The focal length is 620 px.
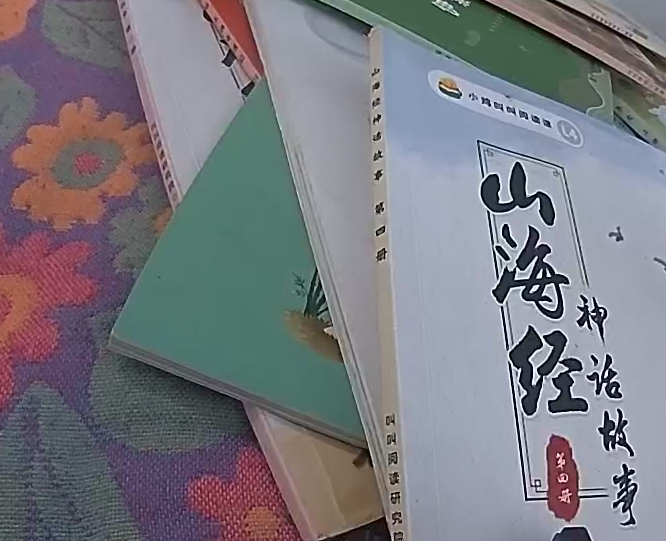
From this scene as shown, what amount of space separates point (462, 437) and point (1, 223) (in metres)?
0.12

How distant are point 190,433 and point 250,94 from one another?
97 mm

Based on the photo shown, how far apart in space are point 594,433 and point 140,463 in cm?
10.1

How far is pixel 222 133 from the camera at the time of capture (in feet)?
0.55

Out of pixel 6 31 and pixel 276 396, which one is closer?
pixel 276 396

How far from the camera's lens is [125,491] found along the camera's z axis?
0.349 feet

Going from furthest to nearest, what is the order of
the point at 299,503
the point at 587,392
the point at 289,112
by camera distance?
the point at 289,112 → the point at 587,392 → the point at 299,503

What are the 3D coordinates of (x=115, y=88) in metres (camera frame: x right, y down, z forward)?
(-0.066, -0.056, 0.172)

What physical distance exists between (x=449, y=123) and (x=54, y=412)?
0.12m

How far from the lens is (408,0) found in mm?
226

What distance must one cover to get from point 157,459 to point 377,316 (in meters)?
0.06

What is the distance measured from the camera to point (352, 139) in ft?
0.55

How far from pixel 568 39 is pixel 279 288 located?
210 mm

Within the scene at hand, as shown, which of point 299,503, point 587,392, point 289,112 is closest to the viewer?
point 299,503

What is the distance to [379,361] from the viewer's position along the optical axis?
13.0cm

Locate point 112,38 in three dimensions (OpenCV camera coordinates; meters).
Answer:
(-0.075, -0.079, 0.186)

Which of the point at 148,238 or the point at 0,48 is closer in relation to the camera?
the point at 148,238

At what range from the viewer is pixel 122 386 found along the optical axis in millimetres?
119

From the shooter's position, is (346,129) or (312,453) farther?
(346,129)

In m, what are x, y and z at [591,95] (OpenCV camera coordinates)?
(0.101, -0.075, 0.229)

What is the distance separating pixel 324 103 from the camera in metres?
0.17

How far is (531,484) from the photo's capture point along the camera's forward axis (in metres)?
0.12

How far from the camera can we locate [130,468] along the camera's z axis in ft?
0.36
